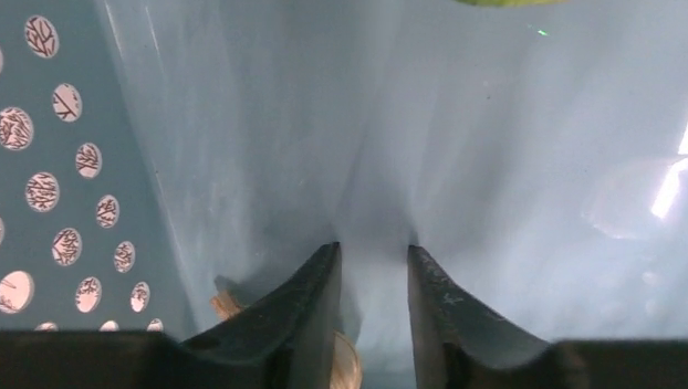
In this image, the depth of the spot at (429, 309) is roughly 9.1 cm.
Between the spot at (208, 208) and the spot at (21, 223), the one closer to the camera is the spot at (21, 223).
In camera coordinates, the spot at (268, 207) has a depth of 14.6 cm.
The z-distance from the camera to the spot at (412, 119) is 12.6 cm.
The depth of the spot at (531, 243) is 13.9 cm.
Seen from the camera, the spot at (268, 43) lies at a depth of 12.1 cm.
